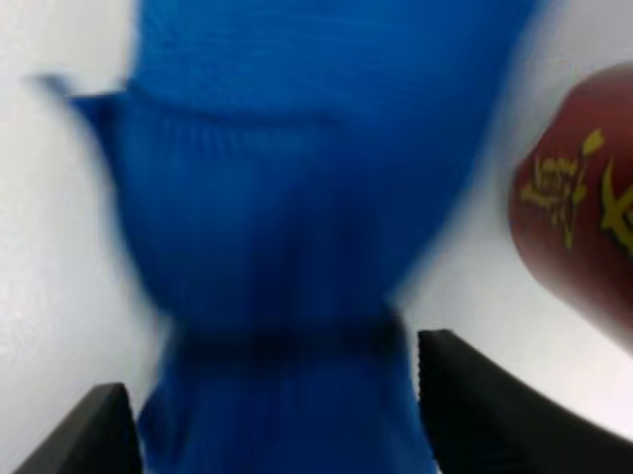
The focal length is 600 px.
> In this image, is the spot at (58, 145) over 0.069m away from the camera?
yes
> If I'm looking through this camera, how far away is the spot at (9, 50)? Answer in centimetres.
14.9
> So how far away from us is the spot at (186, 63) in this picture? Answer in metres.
0.151
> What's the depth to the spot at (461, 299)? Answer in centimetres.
16.7
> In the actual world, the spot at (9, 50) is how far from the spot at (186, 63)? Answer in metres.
0.043
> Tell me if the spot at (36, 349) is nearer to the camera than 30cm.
yes
